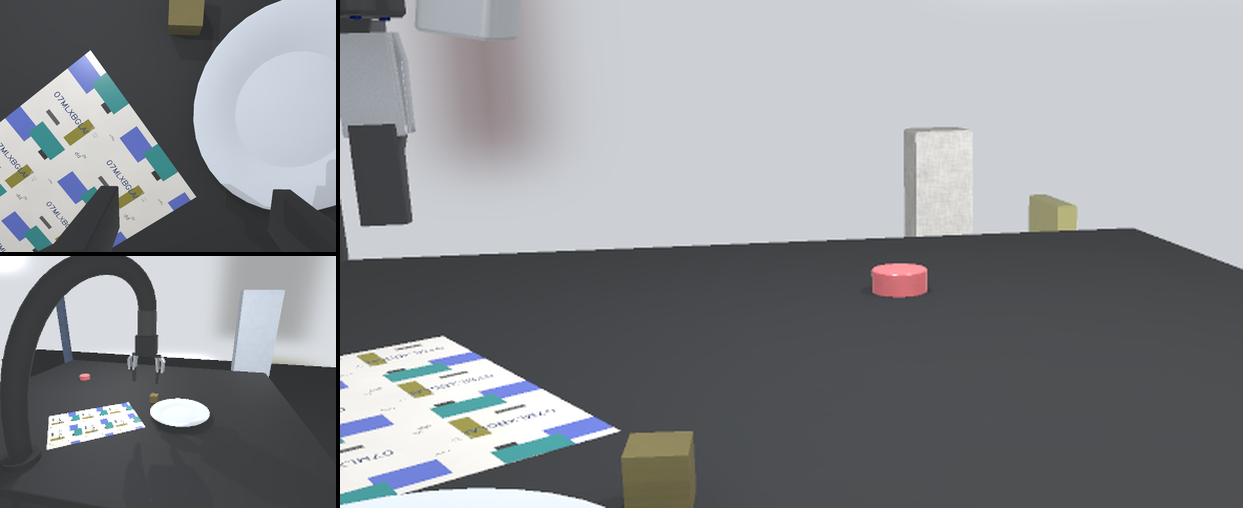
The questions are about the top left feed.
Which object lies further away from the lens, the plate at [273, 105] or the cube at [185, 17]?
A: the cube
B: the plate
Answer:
B
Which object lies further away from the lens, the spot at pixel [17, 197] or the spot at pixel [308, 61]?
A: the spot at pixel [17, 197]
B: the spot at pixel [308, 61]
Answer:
A
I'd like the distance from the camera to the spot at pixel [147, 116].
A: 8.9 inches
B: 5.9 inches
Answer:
A
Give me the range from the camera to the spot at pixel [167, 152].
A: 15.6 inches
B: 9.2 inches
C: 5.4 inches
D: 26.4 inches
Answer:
B
